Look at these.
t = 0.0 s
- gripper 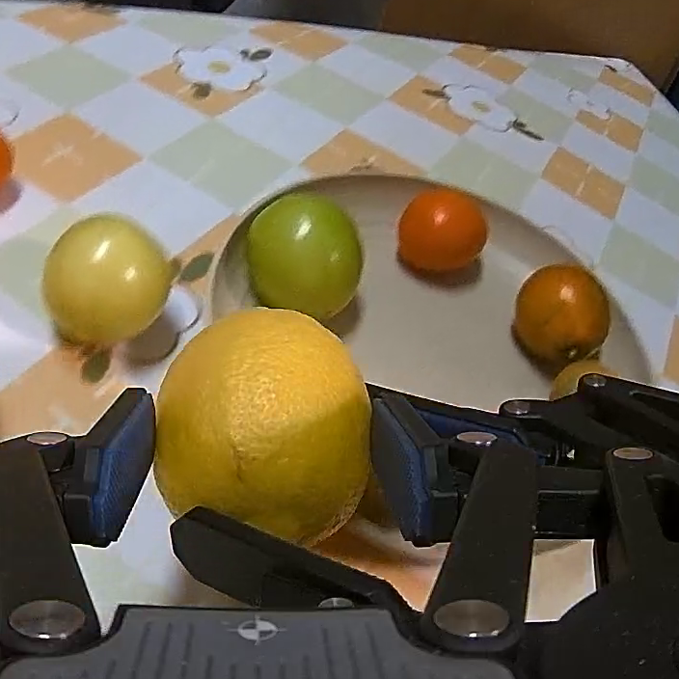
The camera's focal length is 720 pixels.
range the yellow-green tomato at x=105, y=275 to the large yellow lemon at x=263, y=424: 116 millimetres
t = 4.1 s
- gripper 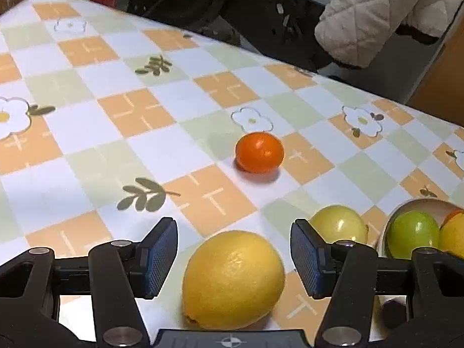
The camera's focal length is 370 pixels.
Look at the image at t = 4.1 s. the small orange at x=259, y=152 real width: 41 millimetres
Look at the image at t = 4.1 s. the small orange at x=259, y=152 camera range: 298 millimetres
